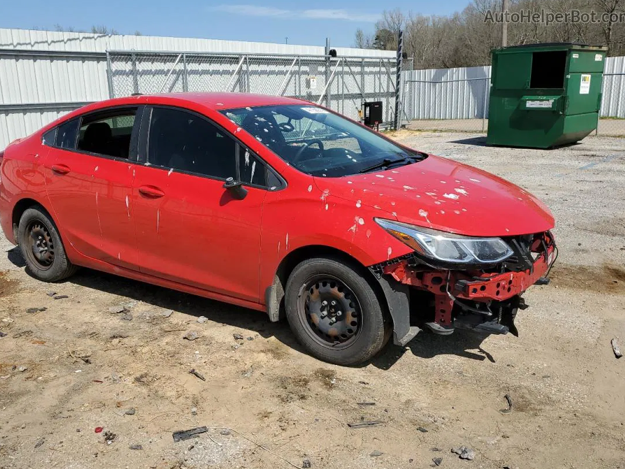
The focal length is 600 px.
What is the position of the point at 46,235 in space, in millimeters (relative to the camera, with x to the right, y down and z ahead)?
(-2506, 11, 5643)

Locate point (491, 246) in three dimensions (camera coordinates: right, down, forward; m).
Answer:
(1.06, 0.07, 3.61)

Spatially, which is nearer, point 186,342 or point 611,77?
point 186,342

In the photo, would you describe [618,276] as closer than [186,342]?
No

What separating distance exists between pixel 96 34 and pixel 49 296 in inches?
645

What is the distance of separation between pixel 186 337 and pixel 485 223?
2.34m

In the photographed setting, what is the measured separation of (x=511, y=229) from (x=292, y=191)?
139 cm

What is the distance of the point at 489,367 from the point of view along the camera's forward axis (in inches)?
161

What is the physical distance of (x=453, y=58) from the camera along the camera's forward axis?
5323cm

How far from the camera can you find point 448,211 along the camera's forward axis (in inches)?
145

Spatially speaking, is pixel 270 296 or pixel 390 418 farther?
pixel 270 296

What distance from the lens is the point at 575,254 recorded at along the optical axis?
21.5 ft

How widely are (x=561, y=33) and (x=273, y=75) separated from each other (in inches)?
1328

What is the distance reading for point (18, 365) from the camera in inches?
164

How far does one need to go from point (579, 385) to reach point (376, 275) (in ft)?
4.91

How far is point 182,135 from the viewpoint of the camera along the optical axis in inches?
181

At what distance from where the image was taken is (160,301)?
5.34m

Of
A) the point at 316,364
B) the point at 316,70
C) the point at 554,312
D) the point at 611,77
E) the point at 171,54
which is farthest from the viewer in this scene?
the point at 611,77

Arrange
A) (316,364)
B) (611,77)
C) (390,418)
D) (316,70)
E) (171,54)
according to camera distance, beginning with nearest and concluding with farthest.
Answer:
(390,418) < (316,364) < (171,54) < (316,70) < (611,77)

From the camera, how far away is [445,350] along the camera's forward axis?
4.32 metres

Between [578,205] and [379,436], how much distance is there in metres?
6.86

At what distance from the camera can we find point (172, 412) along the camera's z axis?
3.52 meters

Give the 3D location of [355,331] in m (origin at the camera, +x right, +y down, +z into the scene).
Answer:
(0.28, 0.63, 3.90)
